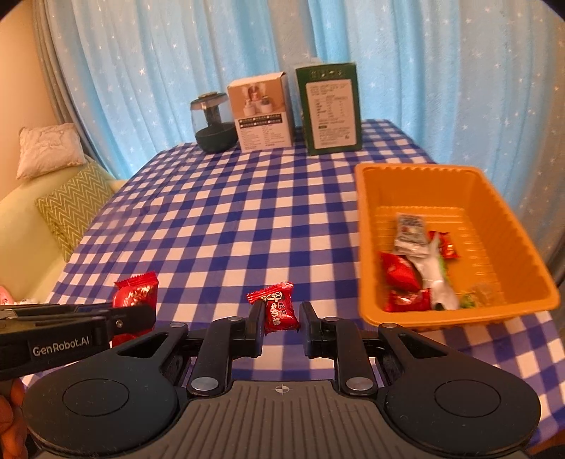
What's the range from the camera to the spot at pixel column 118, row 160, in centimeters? 129.2 cm or so.
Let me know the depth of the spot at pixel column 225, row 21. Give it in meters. It's about 0.645 m away.
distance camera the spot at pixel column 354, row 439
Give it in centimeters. I'd estimate 3.9 cm.
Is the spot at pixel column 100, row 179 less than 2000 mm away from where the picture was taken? yes
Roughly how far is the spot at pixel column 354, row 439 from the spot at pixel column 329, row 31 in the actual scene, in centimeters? That's roughly 95.0 cm.
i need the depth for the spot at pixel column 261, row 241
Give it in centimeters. The camera is 38.3 cm from the spot at pixel column 261, row 241.
